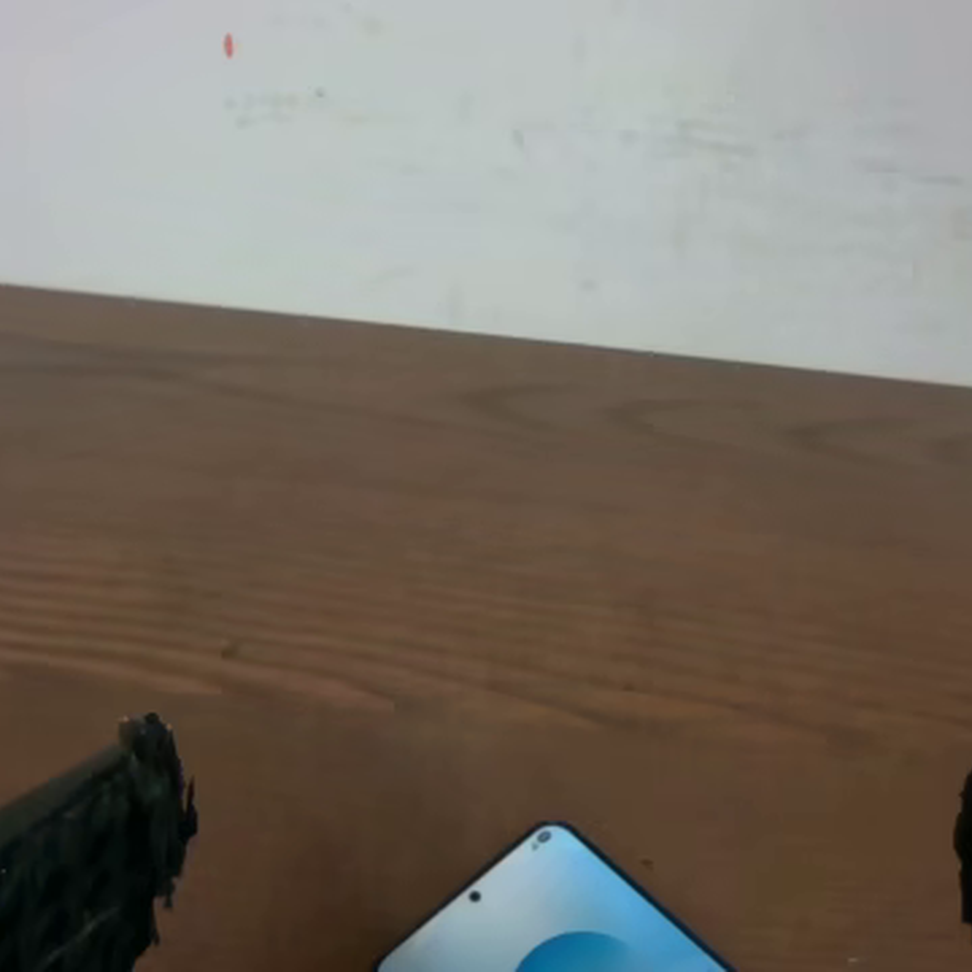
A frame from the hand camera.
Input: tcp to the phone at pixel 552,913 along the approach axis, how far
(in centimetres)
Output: Estimated 9.7 cm.
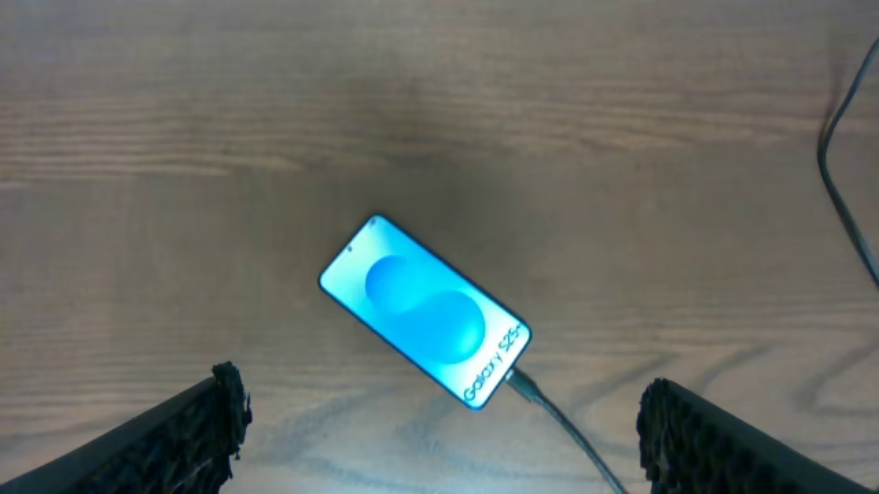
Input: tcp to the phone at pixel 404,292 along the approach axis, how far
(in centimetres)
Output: Estimated 21.9 cm.
